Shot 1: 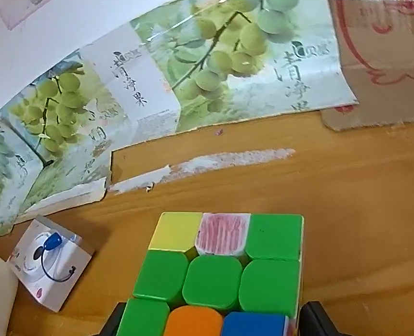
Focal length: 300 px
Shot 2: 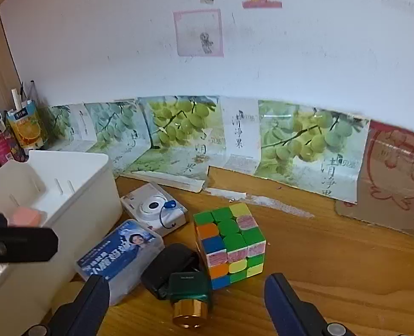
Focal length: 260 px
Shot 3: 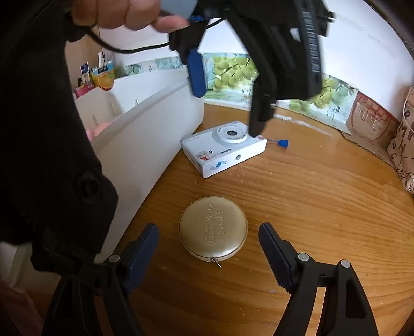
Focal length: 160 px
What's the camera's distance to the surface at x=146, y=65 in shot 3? 14.1 inches
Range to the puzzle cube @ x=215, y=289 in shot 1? 3.3 inches
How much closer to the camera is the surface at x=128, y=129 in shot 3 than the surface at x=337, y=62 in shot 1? 5.4 inches
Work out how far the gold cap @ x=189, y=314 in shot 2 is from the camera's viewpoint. 7.3 inches
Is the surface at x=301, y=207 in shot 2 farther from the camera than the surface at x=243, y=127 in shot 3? yes
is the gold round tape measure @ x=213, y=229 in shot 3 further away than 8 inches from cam no
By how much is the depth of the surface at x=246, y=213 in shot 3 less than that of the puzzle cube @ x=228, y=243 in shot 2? 3.0 inches
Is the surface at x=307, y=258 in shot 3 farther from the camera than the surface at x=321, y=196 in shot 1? no
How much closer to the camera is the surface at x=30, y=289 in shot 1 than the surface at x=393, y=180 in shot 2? 5.4 inches
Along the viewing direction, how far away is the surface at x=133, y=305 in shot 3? 3.4 inches
